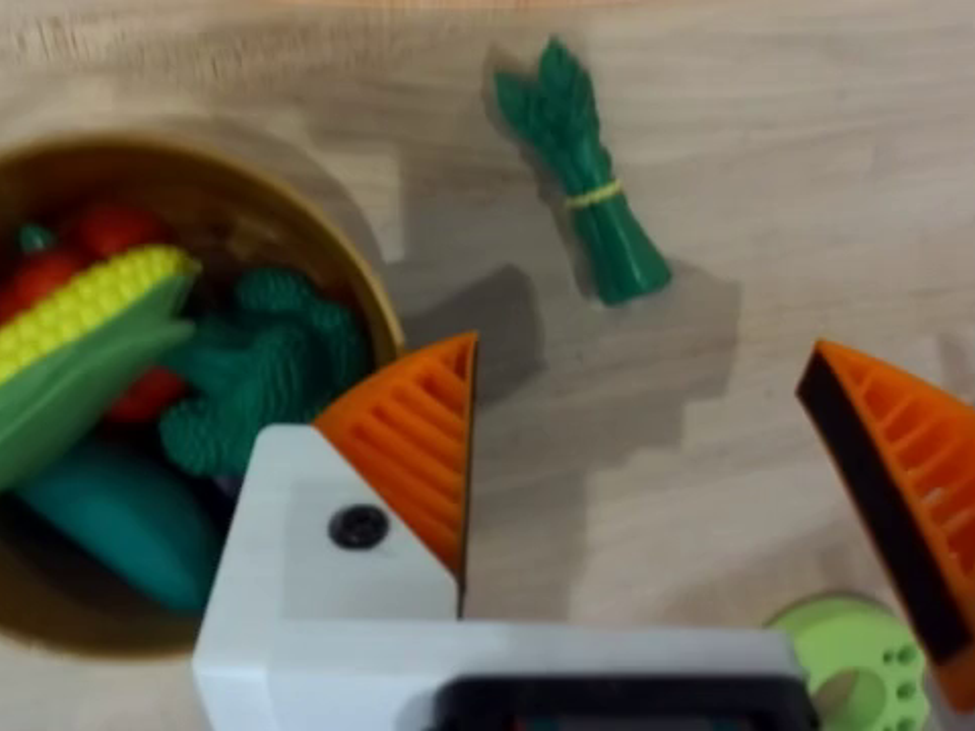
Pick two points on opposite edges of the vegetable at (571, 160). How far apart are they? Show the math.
Actual span ≈ 8.7 cm
Edge pixels: (535, 72), (629, 299)
Span in pixels = √((629 - 535)² + (299 - 72)²) = 246 px
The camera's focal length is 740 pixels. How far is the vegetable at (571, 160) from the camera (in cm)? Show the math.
Depth = focal length × actual span / span in pixels = 740 × 8.7 / 246 = 26.2 cm
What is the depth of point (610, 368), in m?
0.30
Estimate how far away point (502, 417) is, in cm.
29.6
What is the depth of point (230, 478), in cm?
22.6
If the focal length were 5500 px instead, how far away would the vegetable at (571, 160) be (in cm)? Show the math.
Depth = focal length × actual span / span in pixels = 5500 × 8.7 / 246 = 194.5 cm
